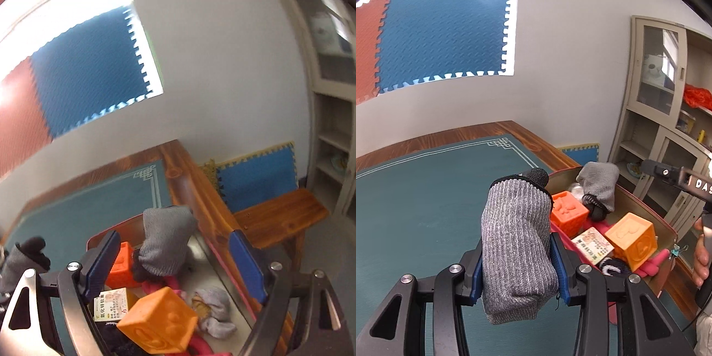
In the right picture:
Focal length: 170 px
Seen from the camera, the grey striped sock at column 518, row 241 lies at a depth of 8.0 centimetres.
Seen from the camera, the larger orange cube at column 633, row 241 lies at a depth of 17.2 centimetres.
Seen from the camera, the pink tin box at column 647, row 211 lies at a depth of 25.1 centimetres.
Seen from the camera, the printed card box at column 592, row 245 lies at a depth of 19.0 centimetres.
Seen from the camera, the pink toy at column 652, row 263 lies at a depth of 18.4 centimetres.
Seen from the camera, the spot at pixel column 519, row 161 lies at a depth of 43.8 centimetres.
